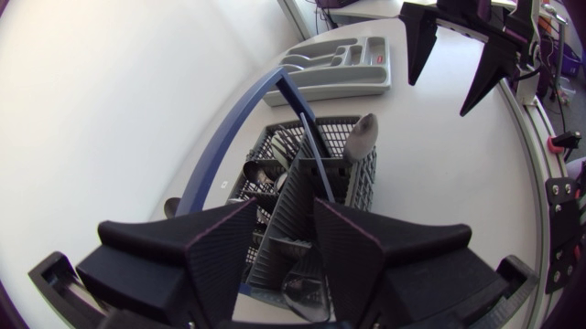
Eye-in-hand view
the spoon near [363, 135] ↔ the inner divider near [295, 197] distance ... 10.8 centimetres
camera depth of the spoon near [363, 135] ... 15.9 centimetres
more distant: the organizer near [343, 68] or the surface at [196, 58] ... the surface at [196, 58]
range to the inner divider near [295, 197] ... 22.8 centimetres
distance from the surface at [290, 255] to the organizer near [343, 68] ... 43.5 centimetres
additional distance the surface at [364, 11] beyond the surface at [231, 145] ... 28.9 centimetres
